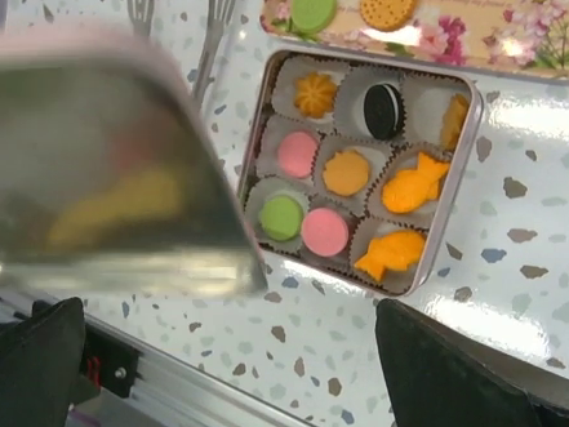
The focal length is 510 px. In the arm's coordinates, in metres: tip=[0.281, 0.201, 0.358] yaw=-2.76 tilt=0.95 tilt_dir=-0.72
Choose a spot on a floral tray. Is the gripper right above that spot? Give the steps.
Floral tray: pixel (456, 35)
Spot straight below the gripper: (432, 252)
Error right in the picture ≈ 0.008 m
Error up in the picture ≈ 0.177 m
Picture right, in the arm's axes = (cos(yaw), sin(yaw)) = (cos(-2.76), sin(-2.76)) = (-0.928, -0.372)
Picture up, in the arm's axes = (-sin(yaw), cos(yaw)) = (0.372, -0.928)
Move = error right × picture right + error up × picture up = 0.008 × (-0.928, -0.372) + 0.177 × (0.372, -0.928) = (0.058, -0.167) m
Target = tip + move = (0.281, 0.201) + (0.058, -0.167) = (0.339, 0.034) m
Distance to move = √(0.058² + (-0.167)²) = 0.177 m
Lined up (within 0.02 m)? 0.177 ≥ 0.02, so no
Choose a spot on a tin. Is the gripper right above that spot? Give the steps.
Tin: pixel (471, 139)
Spot straight below the gripper: (432, 252)
Error right in the picture ≈ 0.023 m
Error up in the picture ≈ 0.090 m
Picture right, in the arm's axes = (cos(yaw), sin(yaw)) = (cos(-2.76), sin(-2.76)) = (-0.928, -0.372)
Picture up, in the arm's axes = (-sin(yaw), cos(yaw)) = (0.372, -0.928)
Move = error right × picture right + error up × picture up = 0.023 × (-0.928, -0.372) + 0.090 × (0.372, -0.928) = (0.012, -0.092) m
Target = tip + move = (0.281, 0.201) + (0.012, -0.092) = (0.293, 0.109) m
Distance to move = √(0.012² + (-0.092)²) = 0.093 m
Lined up (within 0.02 m)? 0.093 ≥ 0.02, so no
